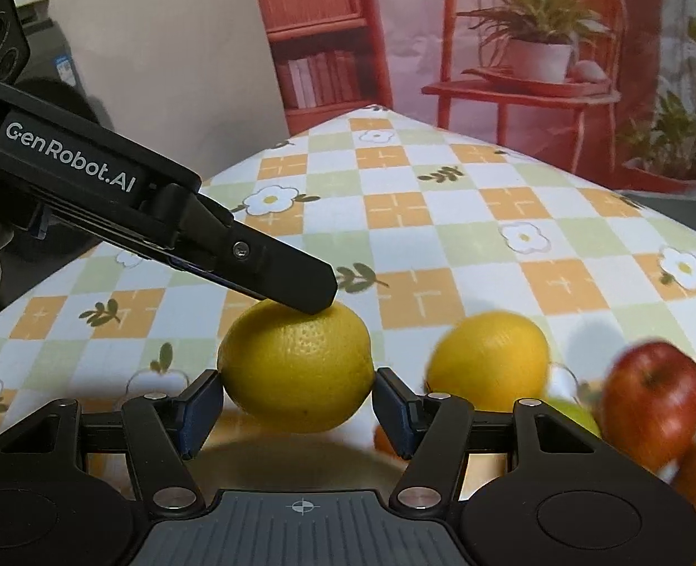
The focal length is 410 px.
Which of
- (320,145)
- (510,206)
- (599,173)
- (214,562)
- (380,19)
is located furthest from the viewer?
(599,173)

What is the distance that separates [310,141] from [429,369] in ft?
1.251

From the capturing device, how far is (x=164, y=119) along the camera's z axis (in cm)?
105.2

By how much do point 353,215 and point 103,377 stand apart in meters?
0.243

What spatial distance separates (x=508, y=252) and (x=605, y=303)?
8.7 cm

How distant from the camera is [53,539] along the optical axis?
1.52 inches

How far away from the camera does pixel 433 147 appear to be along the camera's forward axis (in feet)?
1.484

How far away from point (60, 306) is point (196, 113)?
904mm

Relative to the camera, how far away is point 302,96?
0.742m

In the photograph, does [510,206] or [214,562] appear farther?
[510,206]

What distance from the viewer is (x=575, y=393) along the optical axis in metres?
0.210

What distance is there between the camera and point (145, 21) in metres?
0.855

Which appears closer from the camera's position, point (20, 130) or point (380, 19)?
point (20, 130)

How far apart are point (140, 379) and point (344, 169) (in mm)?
292

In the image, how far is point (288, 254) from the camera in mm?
128

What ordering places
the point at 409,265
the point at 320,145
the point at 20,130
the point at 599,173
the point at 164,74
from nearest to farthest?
the point at 20,130 → the point at 409,265 → the point at 320,145 → the point at 599,173 → the point at 164,74

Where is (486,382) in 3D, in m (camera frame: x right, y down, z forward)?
(0.063, 0.045, 0.177)

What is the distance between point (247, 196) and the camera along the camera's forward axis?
1.332 feet

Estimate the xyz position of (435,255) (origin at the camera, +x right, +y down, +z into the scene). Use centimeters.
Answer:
(6.6, -2.0, 31.1)

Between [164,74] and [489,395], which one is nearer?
[489,395]

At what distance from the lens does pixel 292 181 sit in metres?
0.419

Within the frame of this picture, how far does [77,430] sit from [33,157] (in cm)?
5.8

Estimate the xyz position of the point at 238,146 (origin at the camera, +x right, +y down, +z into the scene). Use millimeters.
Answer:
(-307, -392, 1116)
